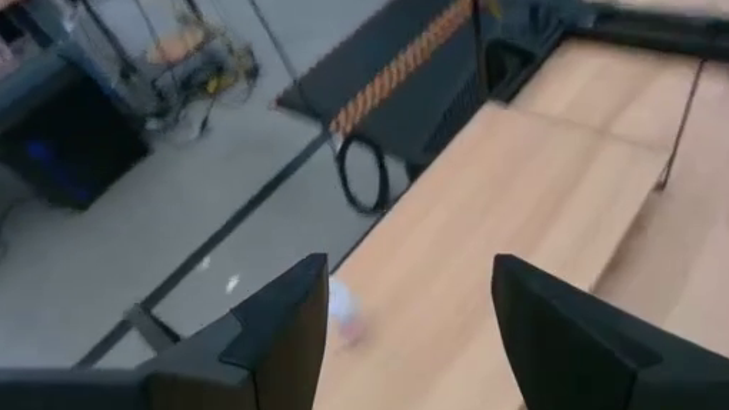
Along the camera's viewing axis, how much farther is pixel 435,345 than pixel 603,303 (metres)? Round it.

The distance from the camera to pixel 435,345 exceeds that to pixel 603,303 by 0.28 meters.

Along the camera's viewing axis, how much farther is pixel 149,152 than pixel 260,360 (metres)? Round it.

The distance from the camera to pixel 149,152 exceeds that to pixel 260,360 by 2.26 meters.

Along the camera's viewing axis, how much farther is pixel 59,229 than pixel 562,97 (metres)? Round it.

The distance from the camera to pixel 59,229 exceeds that to pixel 562,97 by 1.54 meters.

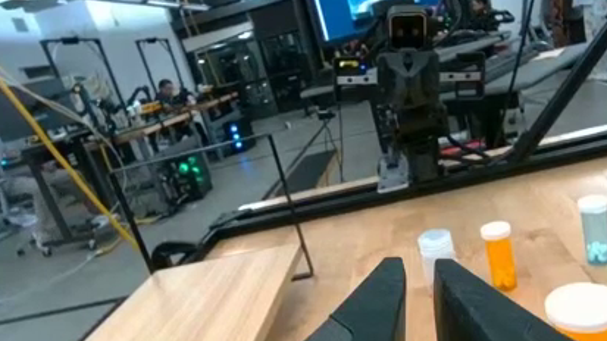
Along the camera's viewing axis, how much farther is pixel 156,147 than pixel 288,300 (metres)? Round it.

The distance from the camera to pixel 156,147 exceeds that to pixel 288,300 by 4.53 meters.

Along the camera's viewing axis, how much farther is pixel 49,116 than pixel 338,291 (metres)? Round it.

The distance from the camera to pixel 49,116 exceeds that to pixel 338,291 by 3.91 meters.

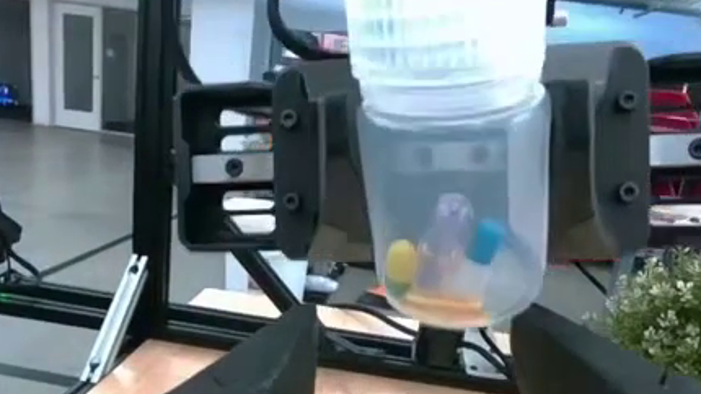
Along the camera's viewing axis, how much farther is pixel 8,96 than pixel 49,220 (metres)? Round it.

The distance from the camera to pixel 8,96 exceeds that to pixel 49,220 by 1.27 meters.

